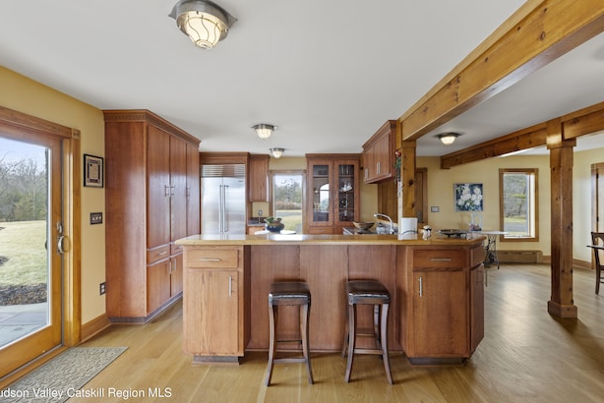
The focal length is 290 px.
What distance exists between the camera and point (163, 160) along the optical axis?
363 cm

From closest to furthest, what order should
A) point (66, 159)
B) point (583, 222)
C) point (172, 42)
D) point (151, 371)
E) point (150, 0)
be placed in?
point (150, 0), point (172, 42), point (151, 371), point (66, 159), point (583, 222)

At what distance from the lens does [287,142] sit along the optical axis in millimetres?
4837

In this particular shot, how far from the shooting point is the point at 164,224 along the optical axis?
3624 mm

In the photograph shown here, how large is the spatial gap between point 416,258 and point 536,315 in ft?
7.88

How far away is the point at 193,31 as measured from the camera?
1519mm

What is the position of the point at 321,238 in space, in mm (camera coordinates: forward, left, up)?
(2502, -166, -321)

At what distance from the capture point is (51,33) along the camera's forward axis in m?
1.74

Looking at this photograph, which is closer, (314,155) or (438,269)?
(438,269)

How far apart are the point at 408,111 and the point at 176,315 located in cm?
361

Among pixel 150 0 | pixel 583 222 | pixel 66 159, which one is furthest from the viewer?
pixel 583 222

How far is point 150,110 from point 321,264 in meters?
2.52

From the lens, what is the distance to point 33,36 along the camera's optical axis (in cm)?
177

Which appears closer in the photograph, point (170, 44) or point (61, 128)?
point (170, 44)

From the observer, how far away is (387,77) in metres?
2.36

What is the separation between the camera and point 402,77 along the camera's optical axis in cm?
236

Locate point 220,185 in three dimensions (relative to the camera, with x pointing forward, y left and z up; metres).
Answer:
(5.71, 1.61, 0.32)

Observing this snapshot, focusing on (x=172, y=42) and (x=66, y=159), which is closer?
(x=172, y=42)

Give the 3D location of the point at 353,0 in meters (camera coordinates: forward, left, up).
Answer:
(1.47, -0.26, 1.03)

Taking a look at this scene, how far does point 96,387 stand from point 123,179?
202 cm

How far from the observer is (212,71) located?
224cm

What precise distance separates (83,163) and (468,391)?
155 inches

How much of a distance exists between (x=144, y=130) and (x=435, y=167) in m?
5.77
